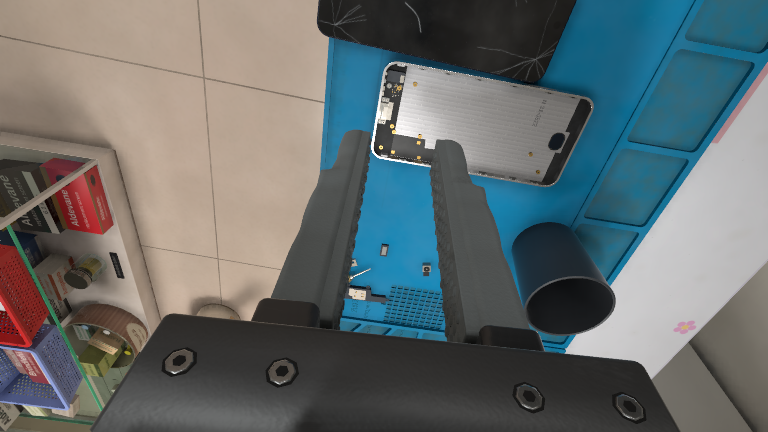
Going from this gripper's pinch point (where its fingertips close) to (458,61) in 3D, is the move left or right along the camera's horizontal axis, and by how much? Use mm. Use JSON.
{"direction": "right", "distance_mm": 44}

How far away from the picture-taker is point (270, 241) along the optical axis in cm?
122.2

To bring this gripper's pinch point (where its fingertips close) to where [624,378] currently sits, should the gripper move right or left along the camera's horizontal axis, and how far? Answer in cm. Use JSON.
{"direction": "right", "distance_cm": 3.1}

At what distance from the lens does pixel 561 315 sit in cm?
33.4

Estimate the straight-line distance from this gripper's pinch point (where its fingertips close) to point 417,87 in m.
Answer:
0.14

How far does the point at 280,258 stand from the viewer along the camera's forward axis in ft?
4.14

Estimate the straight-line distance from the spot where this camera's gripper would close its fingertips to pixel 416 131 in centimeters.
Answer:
14.4

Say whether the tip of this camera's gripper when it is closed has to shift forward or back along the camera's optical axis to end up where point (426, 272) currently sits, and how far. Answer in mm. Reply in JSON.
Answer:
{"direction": "forward", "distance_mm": 224}

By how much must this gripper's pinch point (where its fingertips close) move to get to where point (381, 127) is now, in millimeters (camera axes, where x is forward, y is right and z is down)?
(137, -9, -43)

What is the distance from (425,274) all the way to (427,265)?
0.02 metres

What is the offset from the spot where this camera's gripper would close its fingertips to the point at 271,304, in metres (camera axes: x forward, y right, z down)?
(-0.090, -0.030, 0.045)

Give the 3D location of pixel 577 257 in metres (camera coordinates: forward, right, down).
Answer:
(0.303, 0.153, 0.033)

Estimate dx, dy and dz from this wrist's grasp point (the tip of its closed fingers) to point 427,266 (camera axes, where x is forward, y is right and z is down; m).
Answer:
(0.213, 0.036, 0.077)

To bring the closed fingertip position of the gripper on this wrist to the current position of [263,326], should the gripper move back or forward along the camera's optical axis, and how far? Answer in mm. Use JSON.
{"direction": "back", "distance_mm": 103}

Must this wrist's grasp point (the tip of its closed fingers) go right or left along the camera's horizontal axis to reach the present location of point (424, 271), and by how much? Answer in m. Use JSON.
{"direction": "right", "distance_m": 0.033}

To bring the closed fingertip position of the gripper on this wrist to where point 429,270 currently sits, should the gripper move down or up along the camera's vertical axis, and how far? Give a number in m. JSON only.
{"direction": "down", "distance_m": 0.082}

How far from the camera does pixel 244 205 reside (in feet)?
3.76

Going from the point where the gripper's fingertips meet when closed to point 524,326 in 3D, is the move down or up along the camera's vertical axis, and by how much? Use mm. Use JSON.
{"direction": "down", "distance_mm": 51}
